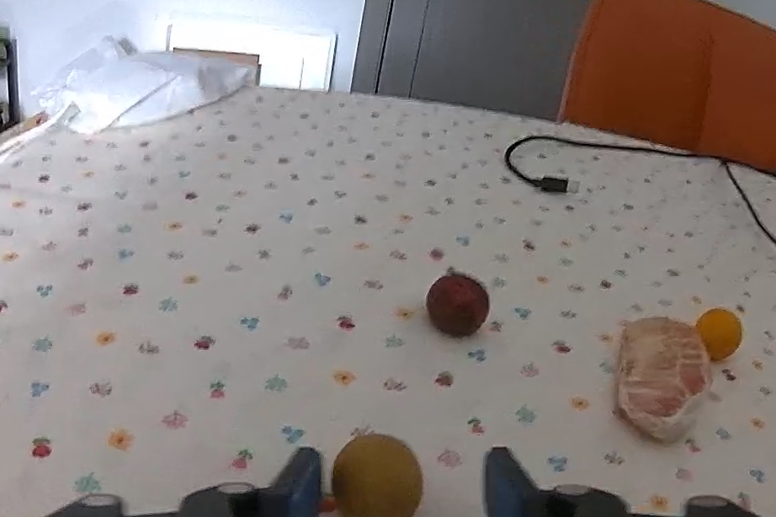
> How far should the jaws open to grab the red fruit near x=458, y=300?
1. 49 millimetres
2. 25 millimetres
2. 25 millimetres
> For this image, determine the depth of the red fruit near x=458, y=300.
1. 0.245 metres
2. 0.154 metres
1. 0.245 metres
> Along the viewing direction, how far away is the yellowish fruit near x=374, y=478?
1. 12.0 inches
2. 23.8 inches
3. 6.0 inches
3. 6.0 inches
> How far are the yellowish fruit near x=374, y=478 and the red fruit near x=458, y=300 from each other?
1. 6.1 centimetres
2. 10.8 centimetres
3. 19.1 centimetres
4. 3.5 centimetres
2. 10.8 centimetres
